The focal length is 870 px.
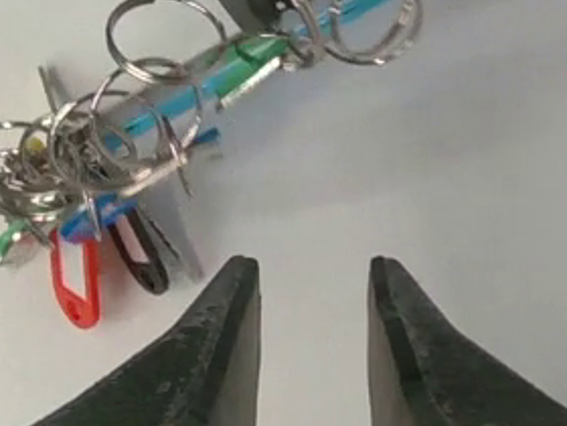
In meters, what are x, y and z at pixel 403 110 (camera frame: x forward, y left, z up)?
(0.299, -0.042, 0.036)

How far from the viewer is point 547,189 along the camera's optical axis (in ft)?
0.999

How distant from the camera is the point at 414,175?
29.9 centimetres

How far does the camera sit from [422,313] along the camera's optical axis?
11.5 centimetres

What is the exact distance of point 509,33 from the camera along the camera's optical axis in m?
0.305

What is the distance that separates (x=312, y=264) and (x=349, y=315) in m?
0.021

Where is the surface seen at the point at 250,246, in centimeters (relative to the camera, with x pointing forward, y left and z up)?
(29.2, 1.1, -1.1)

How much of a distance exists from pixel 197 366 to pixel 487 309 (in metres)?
0.220

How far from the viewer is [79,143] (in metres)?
0.206

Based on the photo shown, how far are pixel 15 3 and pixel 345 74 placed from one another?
0.111 m

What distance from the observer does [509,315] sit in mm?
301

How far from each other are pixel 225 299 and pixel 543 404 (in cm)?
4.9

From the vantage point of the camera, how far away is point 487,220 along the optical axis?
30.1 centimetres

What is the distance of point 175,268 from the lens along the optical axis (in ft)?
0.947

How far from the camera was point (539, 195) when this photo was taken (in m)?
0.304

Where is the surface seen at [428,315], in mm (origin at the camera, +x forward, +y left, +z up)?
(112, -19, -13)
